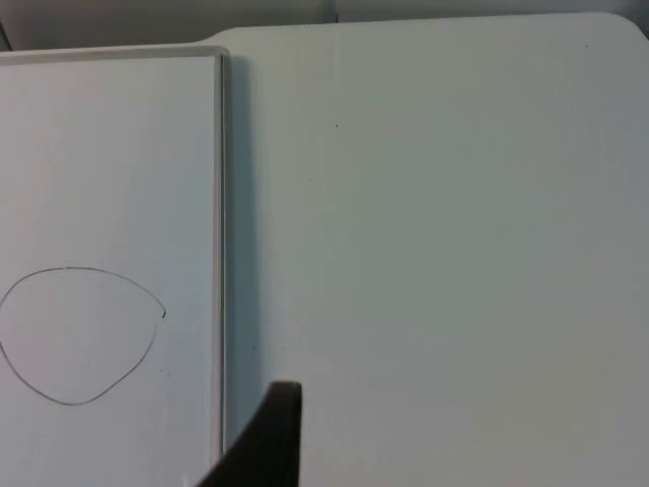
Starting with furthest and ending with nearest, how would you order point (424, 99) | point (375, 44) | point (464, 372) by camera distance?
point (375, 44) → point (424, 99) → point (464, 372)

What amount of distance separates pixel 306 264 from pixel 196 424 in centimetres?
15.2

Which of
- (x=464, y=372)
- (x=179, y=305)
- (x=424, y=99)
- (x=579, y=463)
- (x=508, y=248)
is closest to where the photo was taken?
(x=579, y=463)

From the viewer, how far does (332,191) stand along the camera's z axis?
1.770 ft

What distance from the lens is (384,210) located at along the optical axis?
1.717 feet

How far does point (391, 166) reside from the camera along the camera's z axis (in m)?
0.56

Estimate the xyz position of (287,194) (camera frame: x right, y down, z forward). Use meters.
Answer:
(-0.031, -0.059, 0.537)

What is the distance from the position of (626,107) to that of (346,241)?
1.082ft

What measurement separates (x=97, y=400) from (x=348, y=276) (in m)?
0.20

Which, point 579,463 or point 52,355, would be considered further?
point 52,355

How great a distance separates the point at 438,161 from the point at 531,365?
21.6 centimetres

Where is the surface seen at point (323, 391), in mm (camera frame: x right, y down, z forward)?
(0, 87, 415)

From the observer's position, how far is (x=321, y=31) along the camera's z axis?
0.71m

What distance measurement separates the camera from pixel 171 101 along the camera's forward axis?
0.62 meters

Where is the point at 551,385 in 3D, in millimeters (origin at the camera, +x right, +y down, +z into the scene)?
(152, 83, 416)

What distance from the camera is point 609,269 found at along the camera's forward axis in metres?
0.48

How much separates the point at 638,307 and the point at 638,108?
9.98 inches

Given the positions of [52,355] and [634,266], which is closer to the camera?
[52,355]

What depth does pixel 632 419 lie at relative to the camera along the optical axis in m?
0.40

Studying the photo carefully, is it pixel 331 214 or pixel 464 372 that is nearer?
pixel 464 372

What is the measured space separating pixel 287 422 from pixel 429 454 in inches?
12.30

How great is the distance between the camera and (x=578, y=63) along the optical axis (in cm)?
66.1

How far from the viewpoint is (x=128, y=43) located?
765 mm
